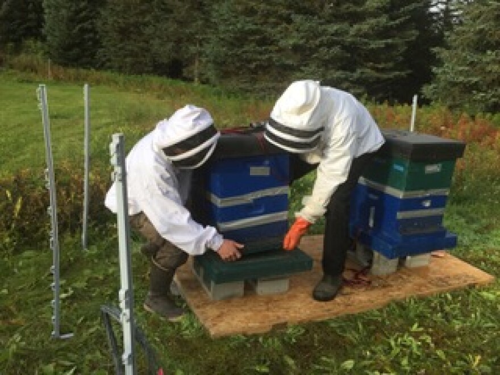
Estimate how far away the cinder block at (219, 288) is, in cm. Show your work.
Endpoints: (193, 271), (244, 288)
Physical span ≈ 37.5 cm
Apparent span = sqrt((244 - 193)^2 + (288 - 271)^2) = 54 px
Focal length ≈ 510 px
Distance from the camera = focal length * physical span / apparent span = 510 * 37.5 / 54 = 354.2 cm
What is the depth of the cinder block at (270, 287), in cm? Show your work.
Endpoints: (253, 287), (289, 285)
Physical span ≈ 26.1 cm
Apparent span = sqrt((289 - 253)^2 + (287 - 285)^2) = 36 px
Distance from the camera = focal length * physical span / apparent span = 510 * 26.1 / 36 = 369.8 cm
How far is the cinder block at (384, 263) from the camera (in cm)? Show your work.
Endpoints: (371, 263), (398, 263)
Physical span ≈ 20.9 cm
Apparent span = 398 - 371 = 27 px
Distance from the camera = focal length * physical span / apparent span = 510 * 20.9 / 27 = 394.8 cm
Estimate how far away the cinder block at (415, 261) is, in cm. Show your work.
Endpoints: (403, 263), (430, 258)
Physical span ≈ 22.7 cm
Apparent span = sqrt((430 - 403)^2 + (263 - 258)^2) = 27 px
Distance from the camera = focal length * physical span / apparent span = 510 * 22.7 / 27 = 428.8 cm
